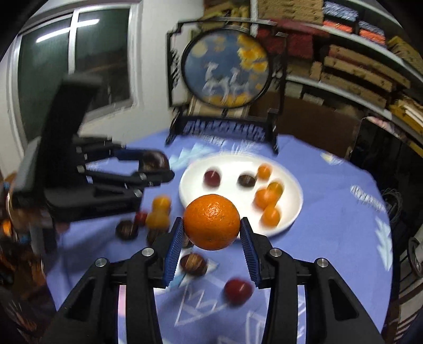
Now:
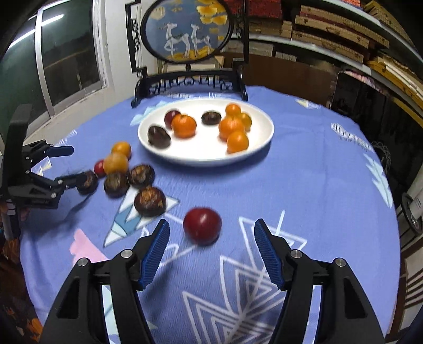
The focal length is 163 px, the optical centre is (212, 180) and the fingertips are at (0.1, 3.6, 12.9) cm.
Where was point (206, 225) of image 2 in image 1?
[242, 292]
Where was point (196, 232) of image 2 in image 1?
[234, 296]
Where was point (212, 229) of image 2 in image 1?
[245, 294]
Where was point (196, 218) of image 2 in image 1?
[236, 287]
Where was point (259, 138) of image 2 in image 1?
[289, 212]
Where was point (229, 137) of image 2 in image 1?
[264, 211]
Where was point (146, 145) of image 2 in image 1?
[187, 203]
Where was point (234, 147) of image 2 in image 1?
[267, 221]
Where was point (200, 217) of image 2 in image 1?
[239, 287]
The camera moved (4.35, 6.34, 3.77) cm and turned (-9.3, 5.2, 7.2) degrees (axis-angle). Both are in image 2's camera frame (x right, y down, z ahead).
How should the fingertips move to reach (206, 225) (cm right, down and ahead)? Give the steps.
Same point in image 1: (242, 292)
Lens distortion: too large to triangulate
Estimated depth ≈ 14.5 cm
Right of the camera = (x − centre x) × depth ÷ focal length = (206 − 212) × 14.5 ÷ 163 = -0.5 cm
Down from the camera = (y − centre y) × depth ÷ focal length = (225 − 180) × 14.5 ÷ 163 = 4.0 cm
From the fingertips = (right, down, depth) − fingertips = (-0.5, 4.0, 14.5) − (0.1, 3.6, 12.9) = (-0.6, 0.4, 1.6) cm
Between the fingers? maybe
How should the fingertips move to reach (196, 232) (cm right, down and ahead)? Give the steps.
Same point in image 1: (234, 296)
Lens distortion: too large to triangulate
Estimated depth ≈ 14.5 cm
Right of the camera ≈ -1.5 cm
Down from the camera ≈ 4.8 cm
From the fingertips = (right, down, depth) − fingertips = (-1.5, 4.8, 14.5) − (0.1, 3.6, 12.9) = (-1.6, 1.2, 1.6) cm
Between the fingers? maybe
